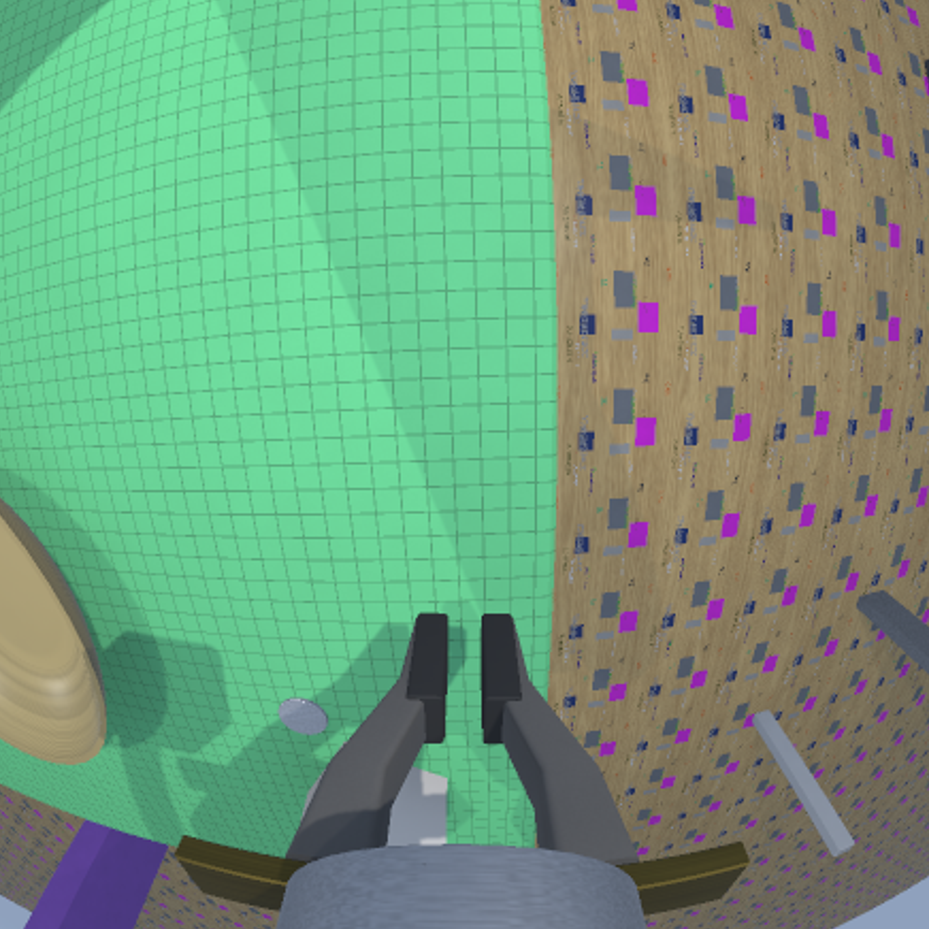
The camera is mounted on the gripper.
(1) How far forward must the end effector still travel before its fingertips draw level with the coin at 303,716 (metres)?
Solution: about 0.022 m
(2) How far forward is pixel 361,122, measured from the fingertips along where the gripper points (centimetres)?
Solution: about 2.9 cm
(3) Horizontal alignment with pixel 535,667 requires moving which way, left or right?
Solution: right
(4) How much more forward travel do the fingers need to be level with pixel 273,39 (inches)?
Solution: about 1.2 in
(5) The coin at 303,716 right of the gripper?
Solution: nope
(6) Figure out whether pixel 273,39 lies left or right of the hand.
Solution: left
